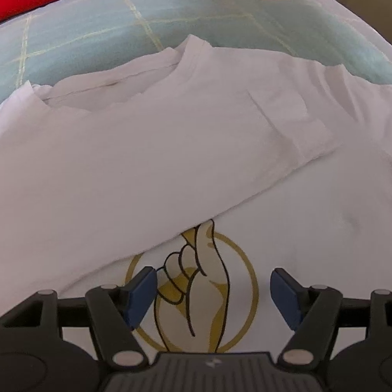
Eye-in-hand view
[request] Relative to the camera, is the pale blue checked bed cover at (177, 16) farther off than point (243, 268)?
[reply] yep
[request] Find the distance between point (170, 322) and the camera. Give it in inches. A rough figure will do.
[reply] approximately 6 in
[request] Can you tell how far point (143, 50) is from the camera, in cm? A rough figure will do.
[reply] approximately 28 cm
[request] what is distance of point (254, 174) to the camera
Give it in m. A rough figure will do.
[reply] approximately 0.20 m
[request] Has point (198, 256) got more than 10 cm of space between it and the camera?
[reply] yep
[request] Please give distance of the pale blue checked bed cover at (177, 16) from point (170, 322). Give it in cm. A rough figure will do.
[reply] approximately 35 cm
